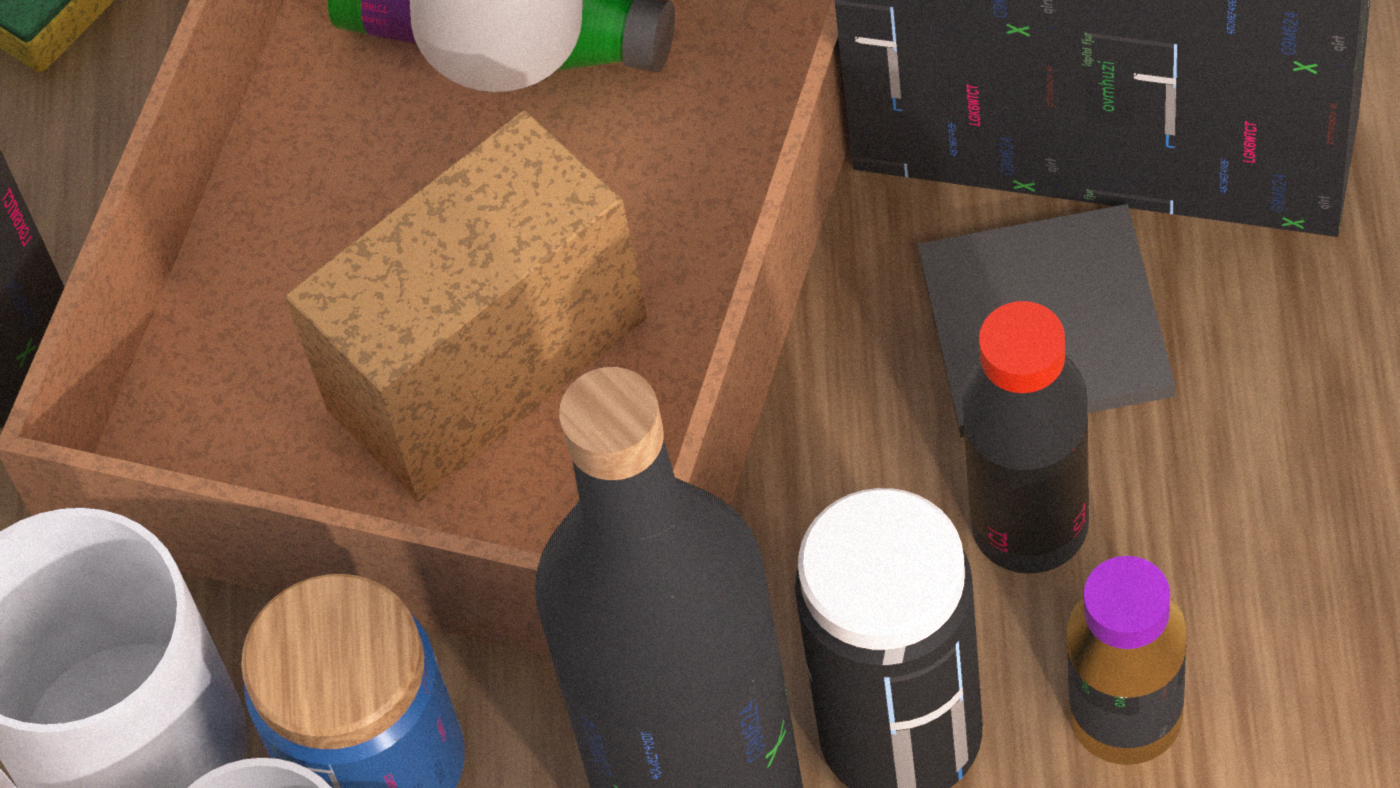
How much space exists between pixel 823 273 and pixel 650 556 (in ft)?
1.126

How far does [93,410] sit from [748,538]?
0.361 metres

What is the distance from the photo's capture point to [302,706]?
1317mm

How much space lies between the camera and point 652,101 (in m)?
1.545

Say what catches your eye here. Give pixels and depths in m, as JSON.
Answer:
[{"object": "bottle", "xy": [1026, 442], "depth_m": 1.338}]

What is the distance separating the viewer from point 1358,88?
1.457 meters

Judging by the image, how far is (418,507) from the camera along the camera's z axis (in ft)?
4.791

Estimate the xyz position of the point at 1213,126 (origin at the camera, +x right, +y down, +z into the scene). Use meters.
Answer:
(0.197, -0.103, 1.436)

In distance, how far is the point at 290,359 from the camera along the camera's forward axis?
150.0cm

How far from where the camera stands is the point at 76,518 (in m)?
1.351

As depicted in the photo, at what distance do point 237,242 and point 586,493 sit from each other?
41.8 centimetres

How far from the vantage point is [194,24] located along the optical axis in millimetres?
1498

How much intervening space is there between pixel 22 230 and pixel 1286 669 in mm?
514

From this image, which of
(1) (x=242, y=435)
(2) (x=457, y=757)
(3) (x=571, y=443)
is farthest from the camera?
(1) (x=242, y=435)

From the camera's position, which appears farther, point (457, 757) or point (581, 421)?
point (457, 757)

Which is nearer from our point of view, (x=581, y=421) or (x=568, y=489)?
(x=581, y=421)

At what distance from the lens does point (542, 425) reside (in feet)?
4.834

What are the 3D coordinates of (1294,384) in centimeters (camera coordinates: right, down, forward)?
(23.1, -0.4, 145.4)
